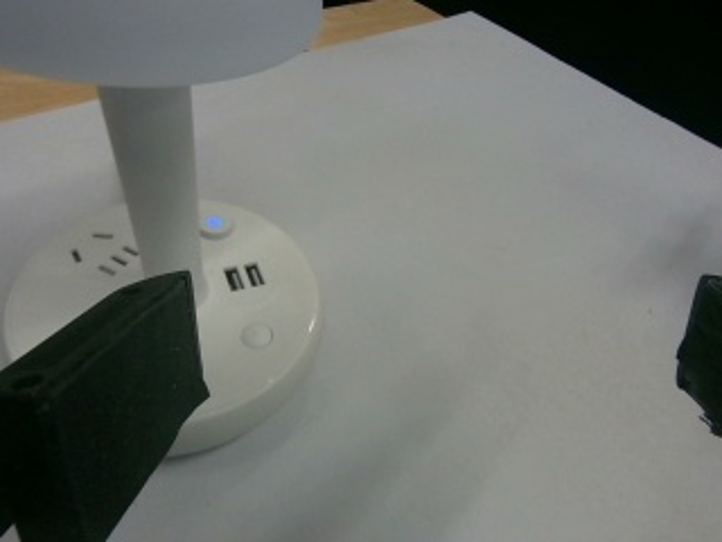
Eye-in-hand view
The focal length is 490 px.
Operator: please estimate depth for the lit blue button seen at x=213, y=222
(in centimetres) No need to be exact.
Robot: 23 cm.
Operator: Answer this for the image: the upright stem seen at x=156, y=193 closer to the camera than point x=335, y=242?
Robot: Yep.
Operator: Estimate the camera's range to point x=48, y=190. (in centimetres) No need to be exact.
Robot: 26 cm.
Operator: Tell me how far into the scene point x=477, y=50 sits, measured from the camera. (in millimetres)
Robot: 495 mm.
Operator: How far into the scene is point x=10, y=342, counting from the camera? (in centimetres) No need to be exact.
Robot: 18 cm.
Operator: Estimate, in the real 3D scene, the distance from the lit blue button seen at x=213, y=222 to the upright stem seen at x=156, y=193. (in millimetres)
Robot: 73 mm.
